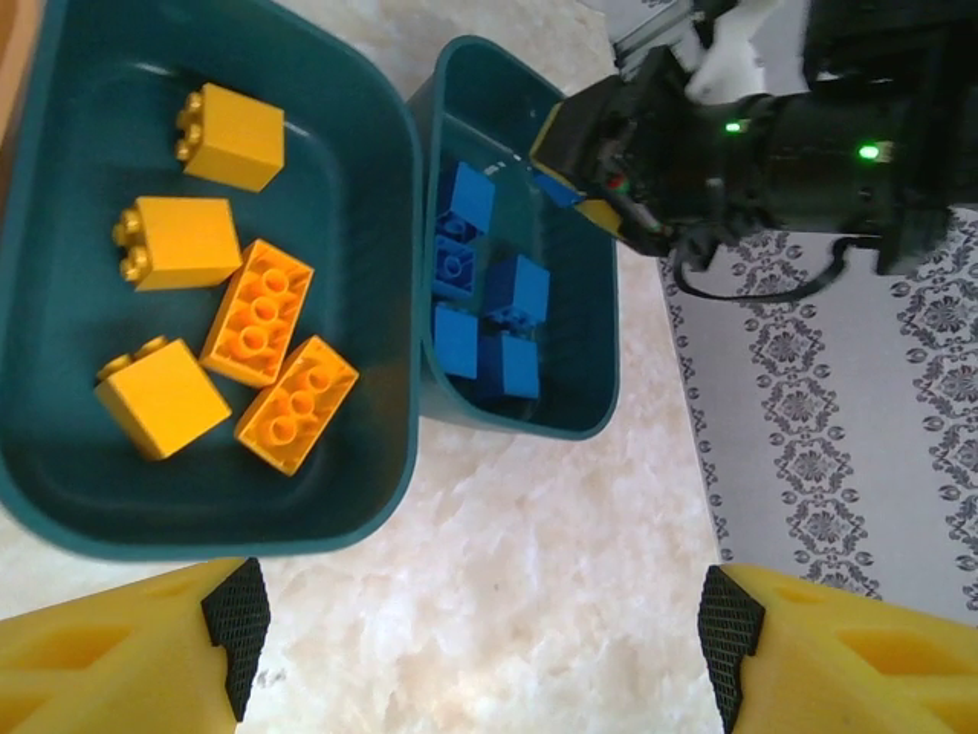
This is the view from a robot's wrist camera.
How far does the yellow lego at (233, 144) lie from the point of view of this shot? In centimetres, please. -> I'd estimate 28.2 centimetres.
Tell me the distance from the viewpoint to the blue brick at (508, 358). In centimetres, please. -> 38.1 centimetres.
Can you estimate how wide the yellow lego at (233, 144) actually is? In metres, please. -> I'd say 0.052 metres.
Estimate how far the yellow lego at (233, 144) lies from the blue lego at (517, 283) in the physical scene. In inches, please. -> It's about 7.5 inches.
